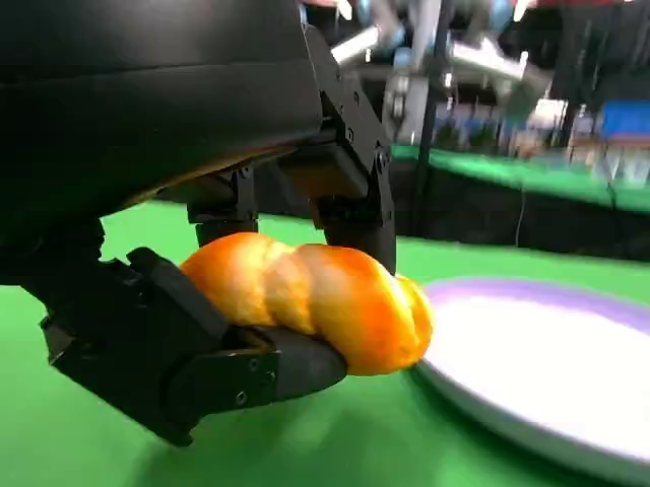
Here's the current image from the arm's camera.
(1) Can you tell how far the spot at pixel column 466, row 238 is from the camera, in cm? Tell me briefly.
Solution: Somewhere near 96.0cm.
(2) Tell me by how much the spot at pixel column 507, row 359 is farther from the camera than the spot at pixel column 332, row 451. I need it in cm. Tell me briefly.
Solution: By about 8.3cm.
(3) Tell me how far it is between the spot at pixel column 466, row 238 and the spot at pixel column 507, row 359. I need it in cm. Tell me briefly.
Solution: Around 74.7cm, point to point.
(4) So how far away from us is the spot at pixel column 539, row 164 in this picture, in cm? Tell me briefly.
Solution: Estimated at 107.1cm.
